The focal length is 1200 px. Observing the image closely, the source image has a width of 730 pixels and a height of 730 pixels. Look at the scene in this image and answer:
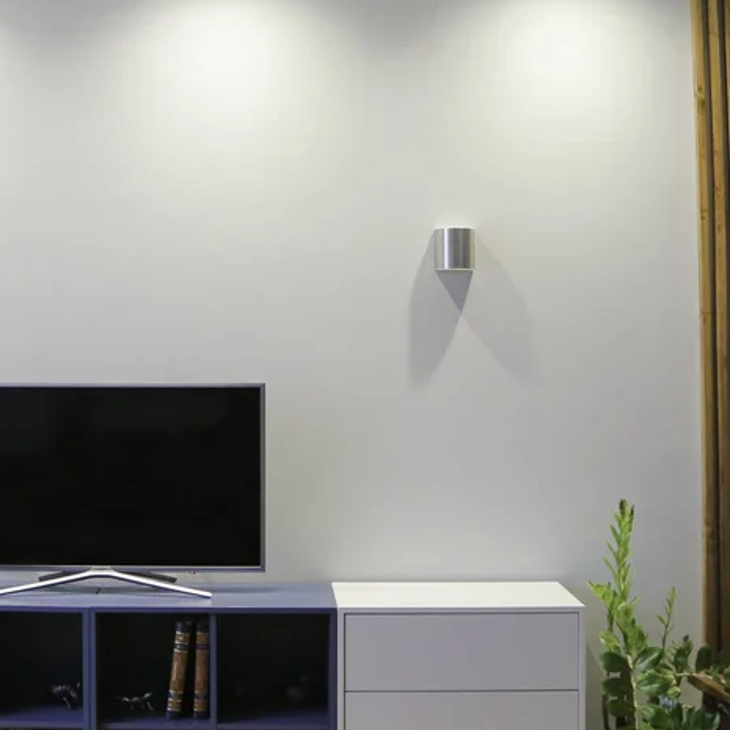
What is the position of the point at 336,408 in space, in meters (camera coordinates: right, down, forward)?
(-0.09, 0.14, 3.72)

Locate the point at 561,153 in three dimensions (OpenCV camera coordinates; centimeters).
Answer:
(61, -66, 375)

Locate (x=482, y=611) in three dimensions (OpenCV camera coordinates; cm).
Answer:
(33, 69, 334)

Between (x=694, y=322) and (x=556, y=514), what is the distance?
737mm

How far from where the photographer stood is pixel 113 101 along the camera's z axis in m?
3.74

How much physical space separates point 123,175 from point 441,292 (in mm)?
1059

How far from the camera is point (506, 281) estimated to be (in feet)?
12.3

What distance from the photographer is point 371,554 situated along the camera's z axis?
372cm

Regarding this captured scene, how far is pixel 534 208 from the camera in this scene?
12.3ft

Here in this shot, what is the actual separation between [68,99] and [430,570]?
1.85m

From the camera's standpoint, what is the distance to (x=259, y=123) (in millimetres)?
3731

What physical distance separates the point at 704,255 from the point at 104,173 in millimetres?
1879

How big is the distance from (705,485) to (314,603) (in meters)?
1.28

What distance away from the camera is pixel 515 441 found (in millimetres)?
3729

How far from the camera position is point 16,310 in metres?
3.73

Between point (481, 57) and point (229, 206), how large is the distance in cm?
91

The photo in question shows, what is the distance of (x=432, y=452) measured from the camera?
3724 mm

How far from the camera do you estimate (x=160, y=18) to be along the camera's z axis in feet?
12.3
